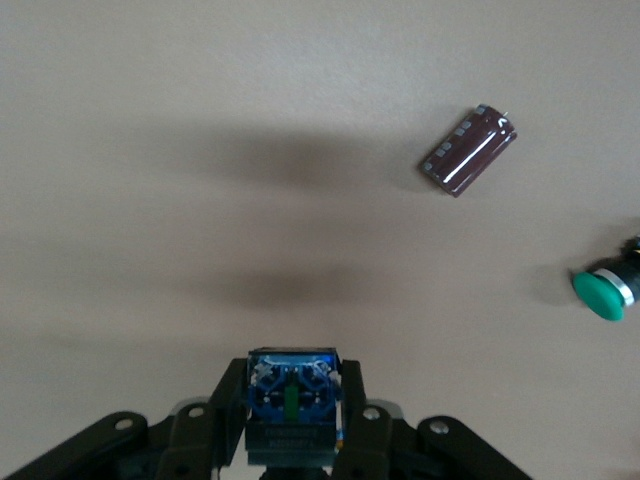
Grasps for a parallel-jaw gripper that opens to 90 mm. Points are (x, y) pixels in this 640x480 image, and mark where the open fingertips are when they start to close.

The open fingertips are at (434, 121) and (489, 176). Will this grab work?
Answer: Yes

